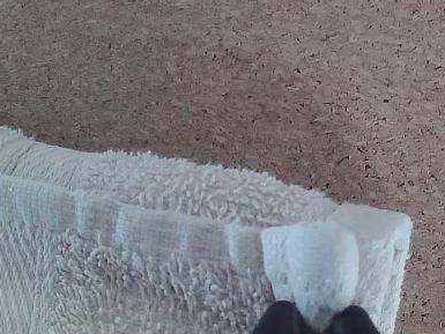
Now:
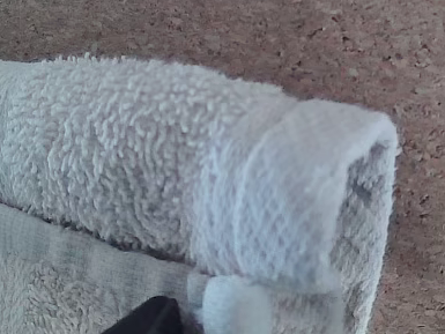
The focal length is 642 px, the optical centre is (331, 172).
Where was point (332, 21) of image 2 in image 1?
[357, 151]
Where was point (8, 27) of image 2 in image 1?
[53, 122]
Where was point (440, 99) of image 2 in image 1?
[443, 220]
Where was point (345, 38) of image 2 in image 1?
[367, 166]
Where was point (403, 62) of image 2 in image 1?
[415, 188]
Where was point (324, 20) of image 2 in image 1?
[350, 149]
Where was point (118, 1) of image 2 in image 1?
[166, 115]
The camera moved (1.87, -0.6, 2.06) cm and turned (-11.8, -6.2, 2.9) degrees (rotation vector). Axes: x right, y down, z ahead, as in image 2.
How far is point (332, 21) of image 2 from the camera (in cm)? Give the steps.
Same point in image 1: (357, 151)
Lens distortion: small
Without the rotation = (357, 151) rotated by (11.8, 6.2, -2.9) degrees = (425, 12)
Parallax in x = 425 - 332 = 93 px
Pixels from centre = 425 - 331 = 94 px
Depth = (focal length * move right - pixels from centre * move ahead) / parallax = (642 * 1.87 - 94 * 2.06) / 93 = (1200.54 - 193.64) / 93 = 1006.9 / 93 = 10.8 cm
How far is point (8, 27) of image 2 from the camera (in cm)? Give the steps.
Same point in image 1: (53, 122)
Lens distortion: too large to triangulate
Depth by eye: about 12.1 cm
